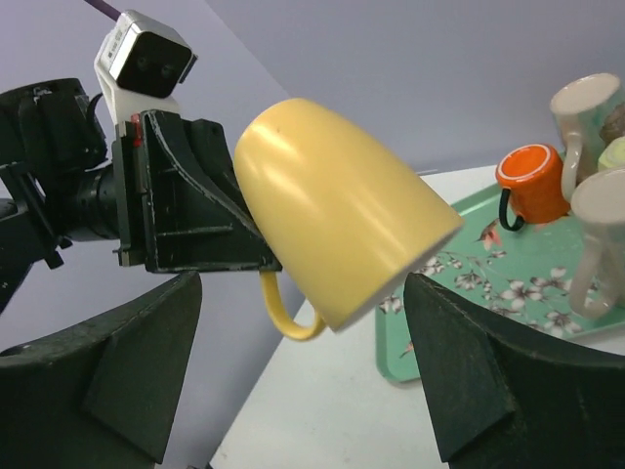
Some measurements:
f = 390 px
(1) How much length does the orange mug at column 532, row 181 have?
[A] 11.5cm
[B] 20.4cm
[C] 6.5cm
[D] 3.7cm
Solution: [A]
